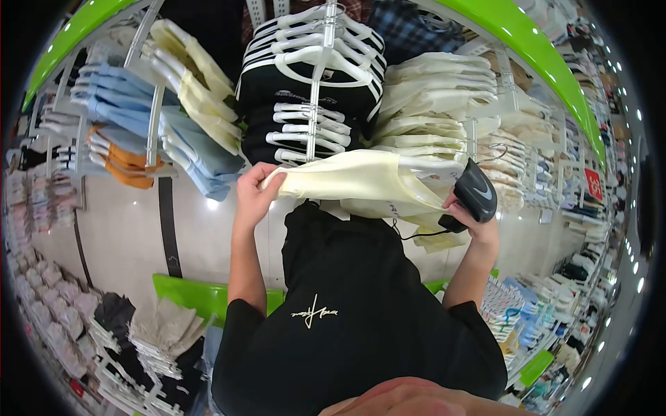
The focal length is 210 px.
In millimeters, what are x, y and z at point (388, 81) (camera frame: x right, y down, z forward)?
(188, -400, 573)

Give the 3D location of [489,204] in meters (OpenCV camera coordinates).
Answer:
(0.248, -0.005, 0.261)

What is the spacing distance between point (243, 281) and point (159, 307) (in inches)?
32.65

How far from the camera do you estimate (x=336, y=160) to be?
36.0cm

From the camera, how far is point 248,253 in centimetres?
41.3

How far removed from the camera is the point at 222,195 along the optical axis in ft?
2.117

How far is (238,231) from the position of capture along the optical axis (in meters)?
0.390

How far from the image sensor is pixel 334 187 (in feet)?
1.350

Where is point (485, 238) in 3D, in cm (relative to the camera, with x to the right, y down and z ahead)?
(26.8, 5.3, 29.1)

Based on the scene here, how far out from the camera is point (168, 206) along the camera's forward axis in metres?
1.370

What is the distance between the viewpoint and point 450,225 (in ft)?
1.276

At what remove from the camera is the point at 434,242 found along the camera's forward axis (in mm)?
521

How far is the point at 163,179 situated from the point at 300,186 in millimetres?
1580

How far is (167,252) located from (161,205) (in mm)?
410

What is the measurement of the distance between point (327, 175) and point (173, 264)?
1.774 metres

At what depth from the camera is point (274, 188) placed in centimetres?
40.7
